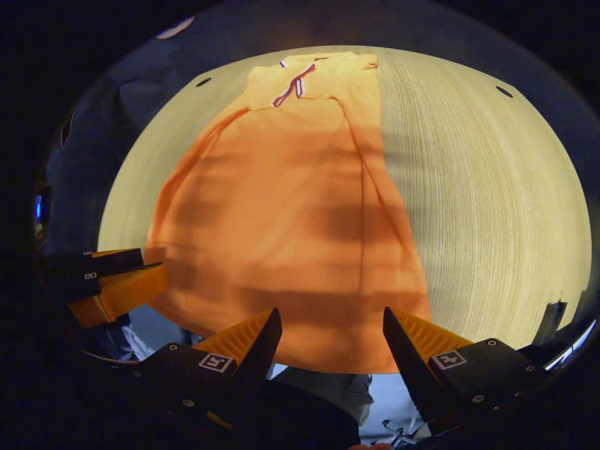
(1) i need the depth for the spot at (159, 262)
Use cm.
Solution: 20.8 centimeters
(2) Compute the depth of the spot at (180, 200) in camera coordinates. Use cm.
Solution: 22.4 centimeters
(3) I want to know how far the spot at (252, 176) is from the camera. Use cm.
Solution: 21.2 centimeters
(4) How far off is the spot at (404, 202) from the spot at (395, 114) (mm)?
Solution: 147 millimeters
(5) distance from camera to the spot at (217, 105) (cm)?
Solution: 29.6 centimeters
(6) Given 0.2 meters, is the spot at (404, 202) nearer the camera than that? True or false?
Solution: True
